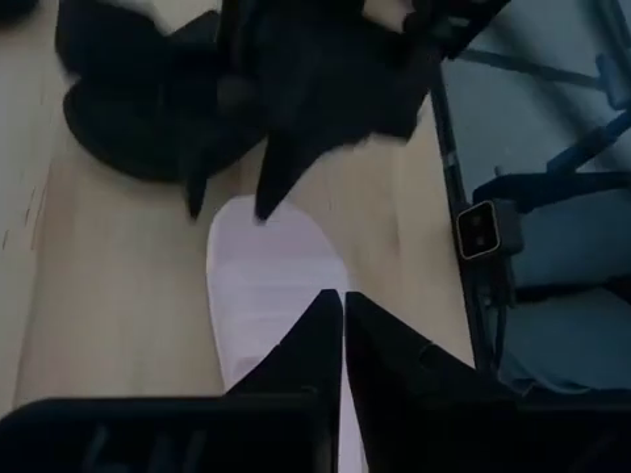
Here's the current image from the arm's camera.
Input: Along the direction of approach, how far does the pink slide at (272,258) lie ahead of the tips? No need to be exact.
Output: Around 21 cm to go.
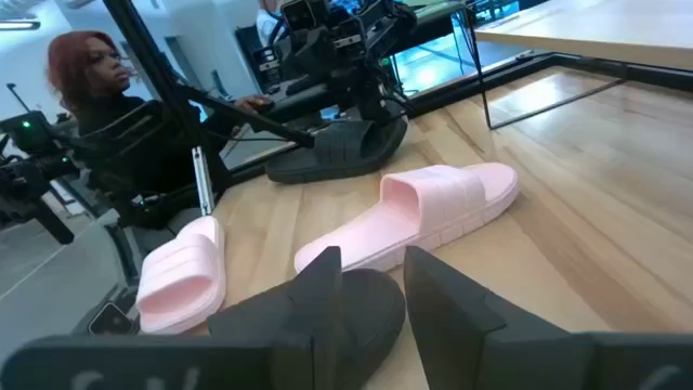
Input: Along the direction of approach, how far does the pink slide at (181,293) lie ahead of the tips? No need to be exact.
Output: Around 23 cm to go.
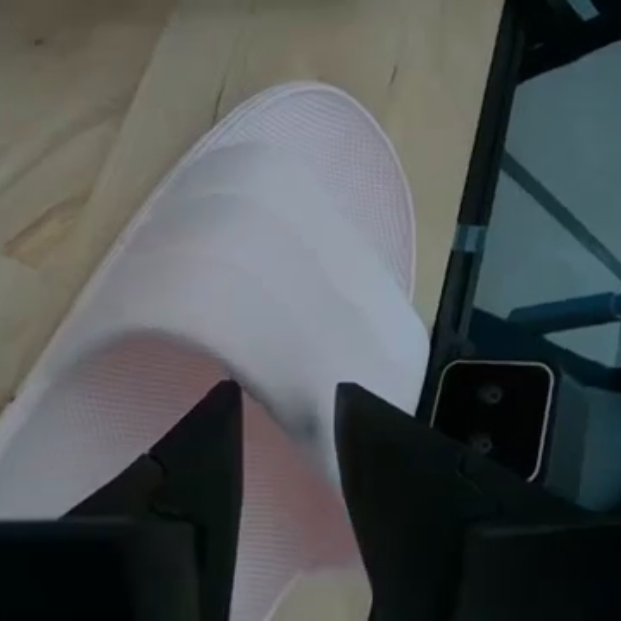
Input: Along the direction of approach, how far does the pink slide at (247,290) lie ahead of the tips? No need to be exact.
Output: Around 5 cm to go.
